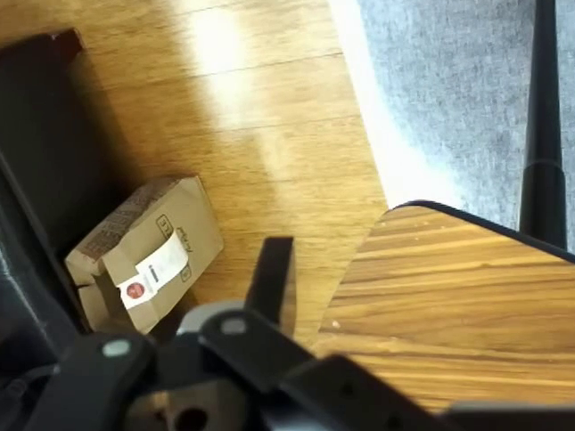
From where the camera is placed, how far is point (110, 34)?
149.9 cm

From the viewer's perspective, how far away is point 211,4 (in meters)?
1.357

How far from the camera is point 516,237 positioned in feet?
0.958

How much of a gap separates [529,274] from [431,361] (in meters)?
0.083

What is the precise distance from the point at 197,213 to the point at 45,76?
45.1 cm

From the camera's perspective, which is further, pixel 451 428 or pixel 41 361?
pixel 41 361

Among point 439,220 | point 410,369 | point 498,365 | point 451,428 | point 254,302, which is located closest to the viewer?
point 451,428

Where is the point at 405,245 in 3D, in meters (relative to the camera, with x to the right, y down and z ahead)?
(0.058, 0.015, 0.318)

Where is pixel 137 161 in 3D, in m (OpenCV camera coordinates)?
(-0.368, -0.135, 1.664)

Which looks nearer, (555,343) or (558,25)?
(555,343)

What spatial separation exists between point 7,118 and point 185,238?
0.456m

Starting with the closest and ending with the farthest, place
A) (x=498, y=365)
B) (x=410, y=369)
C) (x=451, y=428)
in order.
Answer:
(x=451, y=428) < (x=498, y=365) < (x=410, y=369)

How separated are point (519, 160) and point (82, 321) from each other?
1.069 m

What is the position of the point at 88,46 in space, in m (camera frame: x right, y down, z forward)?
(-0.453, -0.390, 1.540)

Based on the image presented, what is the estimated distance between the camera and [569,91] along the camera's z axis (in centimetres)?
70.6

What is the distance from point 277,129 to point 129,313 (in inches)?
19.86

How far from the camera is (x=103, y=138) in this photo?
1.606m

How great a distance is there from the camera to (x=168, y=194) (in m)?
1.541

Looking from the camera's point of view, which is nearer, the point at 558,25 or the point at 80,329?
the point at 558,25

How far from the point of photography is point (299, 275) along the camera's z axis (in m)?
1.647

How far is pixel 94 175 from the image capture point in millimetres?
1572

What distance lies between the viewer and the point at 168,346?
4.74 inches

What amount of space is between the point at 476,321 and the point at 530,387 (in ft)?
0.160
